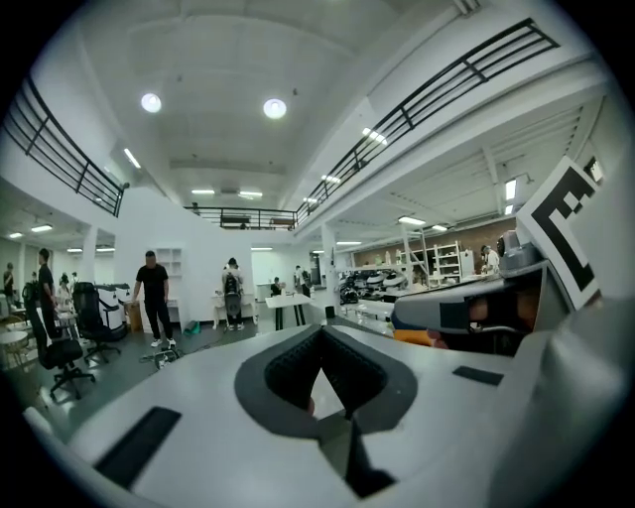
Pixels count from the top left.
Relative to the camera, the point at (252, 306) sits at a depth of 335 centimetres.
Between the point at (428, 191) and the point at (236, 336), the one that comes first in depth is the point at (236, 336).
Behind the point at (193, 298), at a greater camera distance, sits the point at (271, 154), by 199 centimetres.
